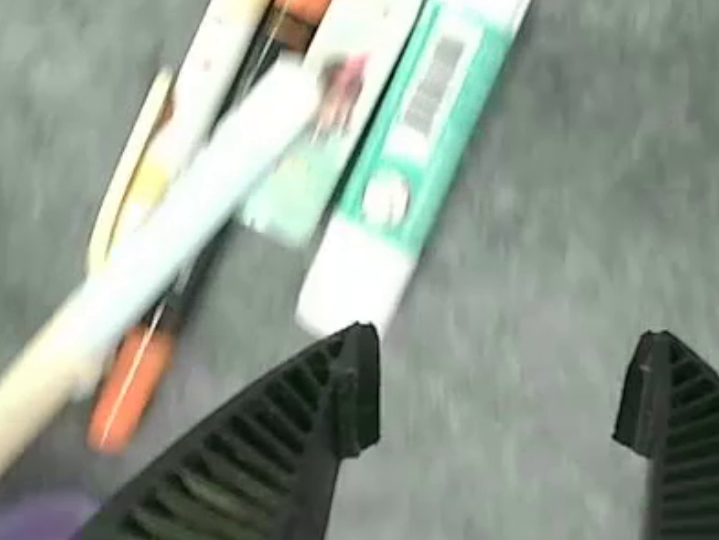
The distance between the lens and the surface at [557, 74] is 7.0in.
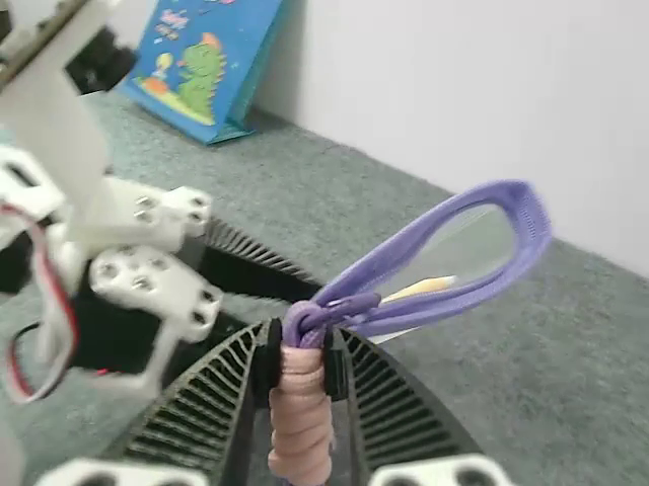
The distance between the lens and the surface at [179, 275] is 5.8in.
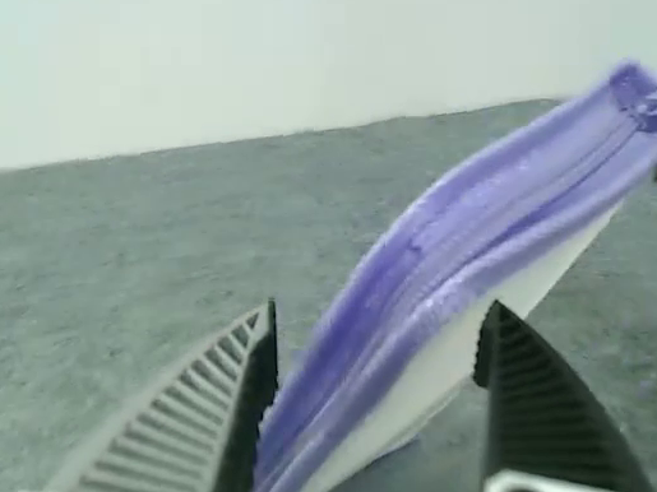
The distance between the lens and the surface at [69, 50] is 17.1in.
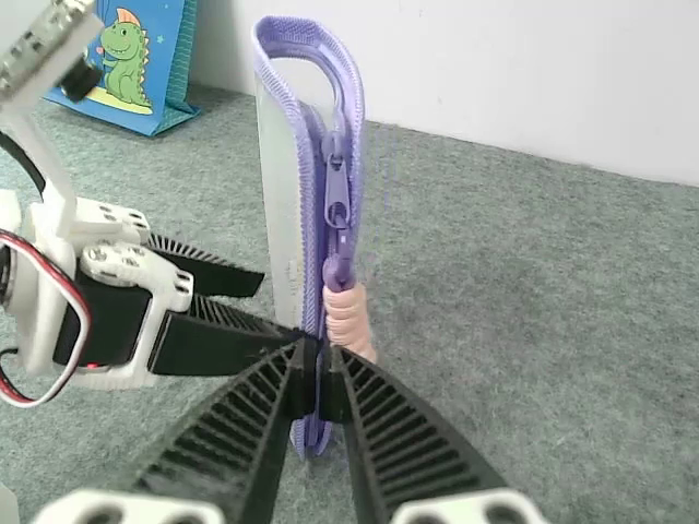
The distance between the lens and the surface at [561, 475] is 11.2in.
